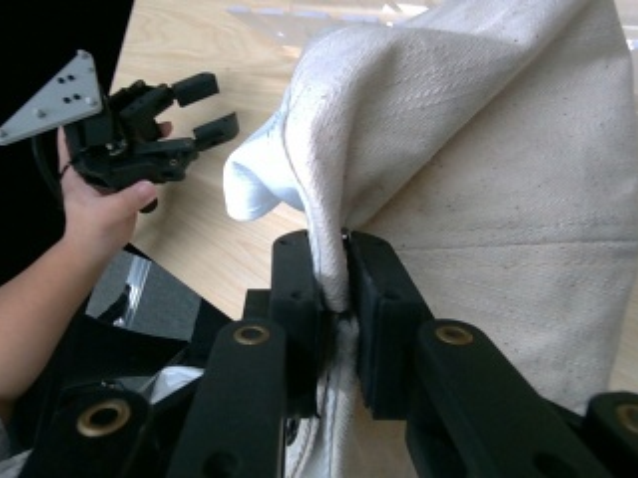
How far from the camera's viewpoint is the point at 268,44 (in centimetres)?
39.7

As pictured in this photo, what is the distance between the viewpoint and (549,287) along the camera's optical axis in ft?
0.546

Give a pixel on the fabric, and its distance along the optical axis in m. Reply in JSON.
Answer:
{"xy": [509, 180], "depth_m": 0.162}

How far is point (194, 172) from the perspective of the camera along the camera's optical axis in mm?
442

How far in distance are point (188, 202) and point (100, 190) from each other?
10.1 cm

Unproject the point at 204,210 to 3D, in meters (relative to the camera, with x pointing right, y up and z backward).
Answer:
(-0.116, 0.029, -0.430)

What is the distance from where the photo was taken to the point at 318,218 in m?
0.095

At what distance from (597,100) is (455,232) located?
0.224 feet

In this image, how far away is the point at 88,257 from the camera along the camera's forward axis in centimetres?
38.9

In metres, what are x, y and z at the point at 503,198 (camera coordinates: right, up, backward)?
(0.067, 0.015, -0.163)

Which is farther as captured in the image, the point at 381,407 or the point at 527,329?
the point at 527,329

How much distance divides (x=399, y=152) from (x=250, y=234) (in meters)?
0.284

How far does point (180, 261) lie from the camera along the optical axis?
0.446 meters

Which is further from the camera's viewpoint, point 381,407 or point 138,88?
point 138,88

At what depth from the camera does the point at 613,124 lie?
0.158 m

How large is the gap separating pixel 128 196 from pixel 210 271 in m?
0.110

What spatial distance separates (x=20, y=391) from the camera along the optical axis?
0.421 meters

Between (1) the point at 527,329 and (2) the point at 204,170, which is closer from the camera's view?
(1) the point at 527,329
